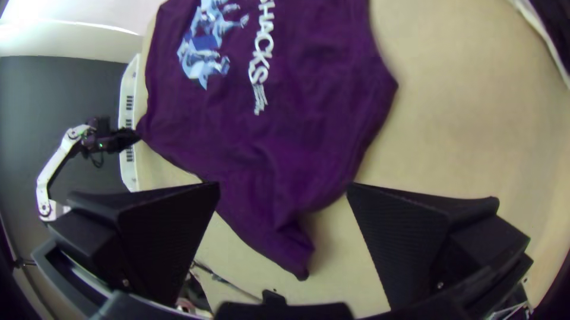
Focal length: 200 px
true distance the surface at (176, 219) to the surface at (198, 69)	33 centimetres.
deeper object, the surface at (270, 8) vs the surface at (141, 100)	The surface at (141, 100).
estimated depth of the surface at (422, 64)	16 centimetres.
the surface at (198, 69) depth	33 centimetres.
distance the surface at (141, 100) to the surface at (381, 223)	74 centimetres.
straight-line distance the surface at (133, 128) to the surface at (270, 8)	65 centimetres.
